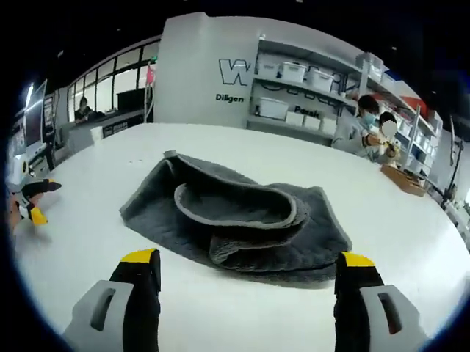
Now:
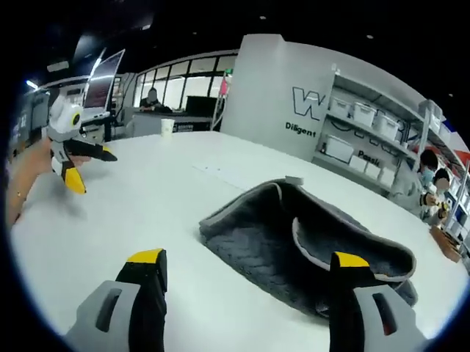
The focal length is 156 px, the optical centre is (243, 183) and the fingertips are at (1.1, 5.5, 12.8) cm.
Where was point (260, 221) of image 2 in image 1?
[166, 195]
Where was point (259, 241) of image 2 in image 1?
[166, 212]
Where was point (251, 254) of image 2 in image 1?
[159, 224]
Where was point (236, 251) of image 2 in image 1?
[149, 224]
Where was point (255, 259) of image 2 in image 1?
[162, 227]
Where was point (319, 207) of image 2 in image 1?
[198, 170]
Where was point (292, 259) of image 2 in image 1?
[187, 221]
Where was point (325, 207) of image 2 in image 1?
[202, 168]
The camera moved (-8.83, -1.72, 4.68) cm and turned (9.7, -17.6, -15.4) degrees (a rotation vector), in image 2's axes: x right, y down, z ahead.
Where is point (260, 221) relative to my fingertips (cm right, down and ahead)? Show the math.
In image 1: (166, 195)
Lens distortion: too large to triangulate
Depth ≈ 22.4 cm
Right of the camera ≈ 2.5 cm
Down from the camera ≈ 5.7 cm
From the fingertips = (right, down, depth) − fingertips = (2.5, 5.7, 22.4) − (1.1, 5.5, 12.8) = (1.4, 0.2, 9.6) cm
If I closed now, would that point be between the fingertips? no
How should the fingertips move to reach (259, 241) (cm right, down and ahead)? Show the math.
In image 1: (166, 212)
Lens distortion: too large to triangulate
Depth ≈ 20.2 cm
Right of the camera ≈ 2.2 cm
Down from the camera ≈ 8.0 cm
From the fingertips = (right, down, depth) − fingertips = (2.2, 8.0, 20.2) − (1.1, 5.5, 12.8) = (1.1, 2.5, 7.4) cm
If I closed now, would that point be between the fingertips? no
